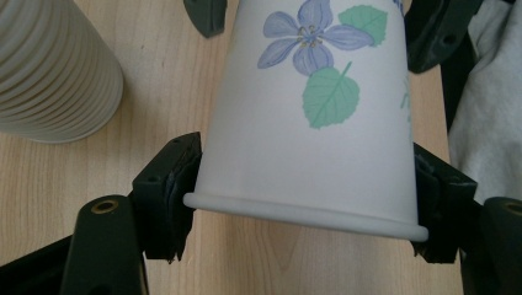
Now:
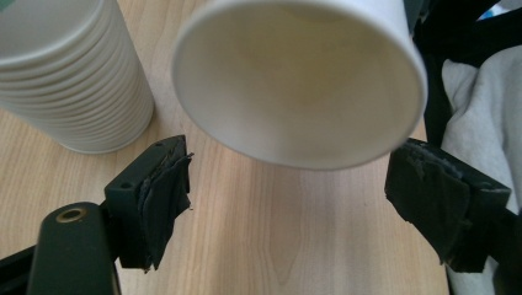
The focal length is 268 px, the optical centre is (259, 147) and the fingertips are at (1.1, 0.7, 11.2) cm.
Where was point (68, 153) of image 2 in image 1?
[30, 145]
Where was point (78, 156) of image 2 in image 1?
[42, 147]
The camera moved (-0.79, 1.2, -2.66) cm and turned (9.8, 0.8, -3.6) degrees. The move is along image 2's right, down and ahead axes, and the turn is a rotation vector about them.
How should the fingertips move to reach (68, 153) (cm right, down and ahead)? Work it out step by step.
In image 1: (30, 145)
Lens distortion: small
Corrected for the turn = (30, 145) rotated by (-9.8, -0.8, 3.6) degrees = (21, 177)
Shift in x = 21 - 68 = -47 px
Pixels from centre = 21 - 259 = -238 px
Depth = (focal length * move right - pixels from centre * move ahead) / shift = (268 * (-0.79) - (-238) * (-2.66)) / (-47) = (-211.72 - 633.08) / (-47) = -844.8 / (-47) = 18.0 cm
Right of the camera ≈ -13.0 cm
Down from the camera ≈ 0.4 cm
From the fingertips = (right, down, depth) - fingertips = (-13.0, 0.4, 18.0) - (1.1, 0.7, 11.2) = (-14.1, -0.3, 6.8) cm
Is that point where the fingertips would close? no
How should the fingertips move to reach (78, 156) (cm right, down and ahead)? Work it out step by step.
In image 1: (42, 147)
Lens distortion: small
Corrected for the turn = (42, 147) rotated by (-9.8, -0.8, 3.6) degrees = (32, 179)
Shift in x = 32 - 78 = -46 px
Pixels from centre = 32 - 259 = -227 px
Depth = (focal length * move right - pixels from centre * move ahead) / shift = (268 * (-0.79) - (-227) * (-2.66)) / (-46) = (-211.72 - 603.82) / (-46) = -815.54 / (-46) = 17.7 cm
Right of the camera = (x - centre x) * depth / focal length = (78 - 259) * 17.7 / 268 = -12.0 cm
Down from the camera = (y - centre y) * depth / focal length = (156 - 147) * 17.7 / 268 = 0.6 cm
From the fingertips = (right, down, depth) - fingertips = (-12.0, 0.6, 17.7) - (1.1, 0.7, 11.2) = (-13.1, -0.1, 6.5) cm
Is that point where the fingertips would close? no
